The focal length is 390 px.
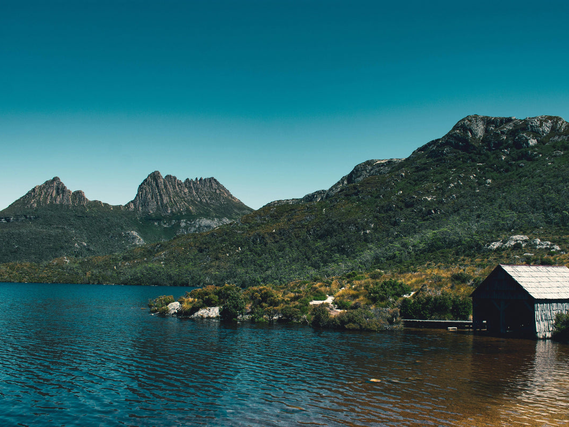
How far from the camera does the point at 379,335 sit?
41.2m

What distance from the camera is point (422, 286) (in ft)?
186

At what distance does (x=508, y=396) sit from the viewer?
18.9 m

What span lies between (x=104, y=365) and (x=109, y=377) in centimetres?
376

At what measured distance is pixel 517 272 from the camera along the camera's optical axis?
37754mm

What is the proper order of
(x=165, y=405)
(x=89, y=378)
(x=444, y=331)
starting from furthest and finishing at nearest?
(x=444, y=331) > (x=89, y=378) > (x=165, y=405)

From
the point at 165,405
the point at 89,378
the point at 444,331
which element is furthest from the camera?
the point at 444,331

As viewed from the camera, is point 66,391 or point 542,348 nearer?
point 66,391

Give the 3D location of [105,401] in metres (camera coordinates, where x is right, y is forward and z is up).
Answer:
(-8.80, 19.93, -9.31)

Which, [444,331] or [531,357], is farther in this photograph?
[444,331]

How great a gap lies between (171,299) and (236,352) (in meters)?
42.3

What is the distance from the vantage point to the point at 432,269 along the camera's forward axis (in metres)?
65.1

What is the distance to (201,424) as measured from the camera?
16351 mm

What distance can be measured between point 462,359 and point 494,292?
14517mm

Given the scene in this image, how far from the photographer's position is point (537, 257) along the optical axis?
2544 inches

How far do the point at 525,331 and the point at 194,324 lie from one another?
3827 centimetres

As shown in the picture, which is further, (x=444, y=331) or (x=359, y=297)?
(x=359, y=297)

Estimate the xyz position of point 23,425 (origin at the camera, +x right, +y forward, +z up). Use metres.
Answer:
(-10.81, 16.99, -8.83)

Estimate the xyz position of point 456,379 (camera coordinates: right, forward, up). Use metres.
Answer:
(10.20, 22.50, -9.81)

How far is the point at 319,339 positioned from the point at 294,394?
18860 millimetres

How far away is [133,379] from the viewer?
2412 centimetres

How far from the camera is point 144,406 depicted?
19.0 metres

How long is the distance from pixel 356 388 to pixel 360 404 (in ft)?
8.96
